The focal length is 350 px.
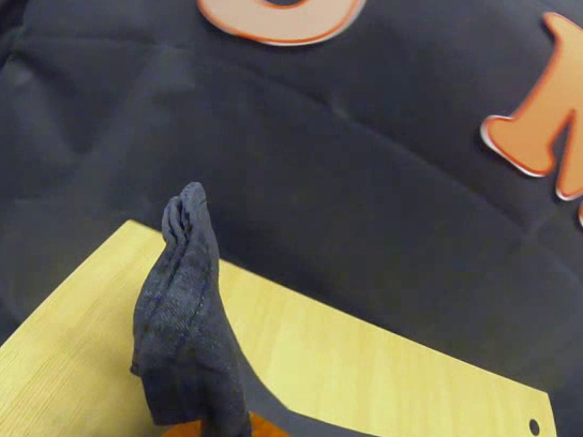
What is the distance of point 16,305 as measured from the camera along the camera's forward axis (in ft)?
1.958

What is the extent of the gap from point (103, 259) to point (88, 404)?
257mm

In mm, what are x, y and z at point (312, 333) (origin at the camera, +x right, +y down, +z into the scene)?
(40, 216, 544)

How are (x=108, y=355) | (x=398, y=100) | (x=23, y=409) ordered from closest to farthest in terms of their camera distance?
(x=23, y=409)
(x=108, y=355)
(x=398, y=100)

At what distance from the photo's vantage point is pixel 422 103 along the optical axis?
1.483 feet

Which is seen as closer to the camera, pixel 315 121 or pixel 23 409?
pixel 23 409

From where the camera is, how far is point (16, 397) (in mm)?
216

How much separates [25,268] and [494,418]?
1089 mm

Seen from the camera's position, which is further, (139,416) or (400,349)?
(400,349)

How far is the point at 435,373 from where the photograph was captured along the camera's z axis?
56.6 centimetres

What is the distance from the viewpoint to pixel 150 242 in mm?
529

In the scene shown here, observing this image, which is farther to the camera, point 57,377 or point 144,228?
point 144,228

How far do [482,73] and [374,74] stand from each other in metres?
0.166

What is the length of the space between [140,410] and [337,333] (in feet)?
1.224

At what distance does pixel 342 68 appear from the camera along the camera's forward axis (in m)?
0.460

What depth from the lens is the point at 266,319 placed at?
1.745ft

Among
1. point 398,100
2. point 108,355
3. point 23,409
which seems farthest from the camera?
point 398,100

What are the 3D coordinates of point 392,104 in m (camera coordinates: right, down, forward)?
(0.153, -0.192, 0.466)

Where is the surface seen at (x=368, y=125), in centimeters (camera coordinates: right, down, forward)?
(11.7, -15.8, 48.9)

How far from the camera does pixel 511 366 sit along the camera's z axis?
0.588m

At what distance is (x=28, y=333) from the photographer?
11.34 inches

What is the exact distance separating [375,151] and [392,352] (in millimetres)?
400

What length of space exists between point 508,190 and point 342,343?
40.2 cm
